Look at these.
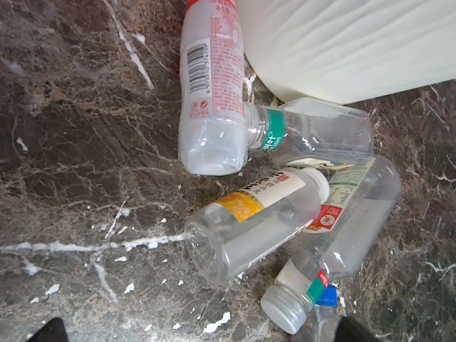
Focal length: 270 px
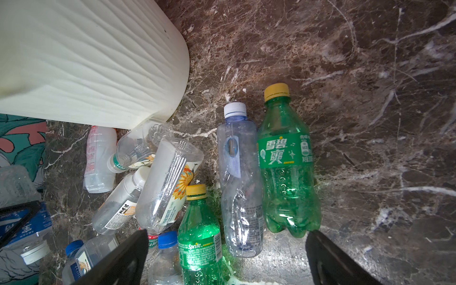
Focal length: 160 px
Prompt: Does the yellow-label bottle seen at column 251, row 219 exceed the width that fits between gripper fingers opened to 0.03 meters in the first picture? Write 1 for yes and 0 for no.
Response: 1

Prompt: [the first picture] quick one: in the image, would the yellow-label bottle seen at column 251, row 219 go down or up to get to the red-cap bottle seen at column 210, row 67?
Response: Up

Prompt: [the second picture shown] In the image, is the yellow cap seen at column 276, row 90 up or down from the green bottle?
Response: Up

